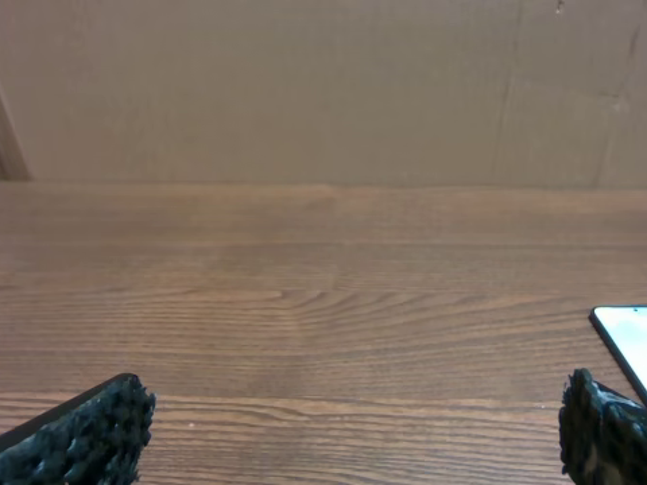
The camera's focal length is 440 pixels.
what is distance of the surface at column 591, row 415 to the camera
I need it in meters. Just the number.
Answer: 0.082
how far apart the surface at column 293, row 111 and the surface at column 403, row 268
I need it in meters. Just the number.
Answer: 0.280
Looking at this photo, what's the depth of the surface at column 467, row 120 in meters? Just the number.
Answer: 0.563
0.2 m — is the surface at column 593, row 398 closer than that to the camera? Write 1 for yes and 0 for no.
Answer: 1
